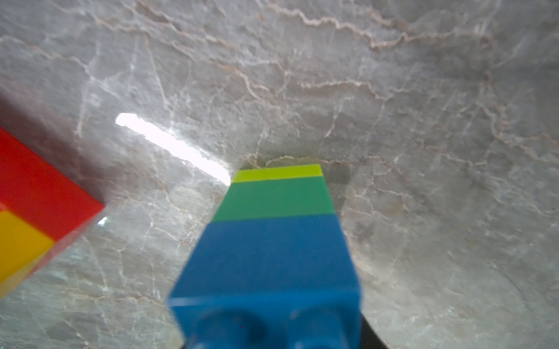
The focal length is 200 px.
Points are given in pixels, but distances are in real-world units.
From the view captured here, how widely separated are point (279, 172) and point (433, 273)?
0.296ft

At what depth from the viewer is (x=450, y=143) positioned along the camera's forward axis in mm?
71

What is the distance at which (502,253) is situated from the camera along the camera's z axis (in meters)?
0.09

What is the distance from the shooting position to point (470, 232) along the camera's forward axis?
0.09 meters

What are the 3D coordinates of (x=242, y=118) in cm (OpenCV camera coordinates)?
(-1.4, -1.6, 6.7)

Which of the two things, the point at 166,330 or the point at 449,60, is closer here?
the point at 449,60

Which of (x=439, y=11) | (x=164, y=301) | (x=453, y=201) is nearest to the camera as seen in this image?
(x=439, y=11)

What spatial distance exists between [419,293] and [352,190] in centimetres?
6.9

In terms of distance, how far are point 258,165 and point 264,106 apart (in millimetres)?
20

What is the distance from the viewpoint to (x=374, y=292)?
0.10m

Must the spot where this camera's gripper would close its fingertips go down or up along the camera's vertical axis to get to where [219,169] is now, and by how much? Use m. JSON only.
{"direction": "up", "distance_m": 0.051}

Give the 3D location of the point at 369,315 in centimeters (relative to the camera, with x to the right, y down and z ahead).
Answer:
(4.6, 7.4, 10.6)

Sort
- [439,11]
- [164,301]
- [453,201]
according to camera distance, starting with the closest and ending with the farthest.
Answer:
1. [439,11]
2. [453,201]
3. [164,301]

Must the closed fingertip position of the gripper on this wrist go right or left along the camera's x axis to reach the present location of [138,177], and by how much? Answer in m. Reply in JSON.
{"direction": "left", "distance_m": 0.056}

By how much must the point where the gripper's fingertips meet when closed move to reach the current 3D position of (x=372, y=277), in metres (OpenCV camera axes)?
(0.043, -0.002, 0.000)

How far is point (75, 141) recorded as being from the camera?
70 mm

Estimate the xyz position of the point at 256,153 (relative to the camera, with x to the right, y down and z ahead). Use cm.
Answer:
(-1.0, -0.6, 7.2)

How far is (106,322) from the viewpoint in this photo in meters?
0.11

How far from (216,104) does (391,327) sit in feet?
0.46

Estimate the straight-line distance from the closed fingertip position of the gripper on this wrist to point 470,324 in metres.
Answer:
0.11

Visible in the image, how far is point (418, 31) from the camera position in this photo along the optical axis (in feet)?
0.19

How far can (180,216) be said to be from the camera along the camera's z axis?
0.269 ft

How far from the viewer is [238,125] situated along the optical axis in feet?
0.22

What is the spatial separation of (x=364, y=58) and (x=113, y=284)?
142mm

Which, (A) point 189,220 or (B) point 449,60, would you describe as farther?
(A) point 189,220

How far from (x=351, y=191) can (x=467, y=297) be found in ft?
0.29
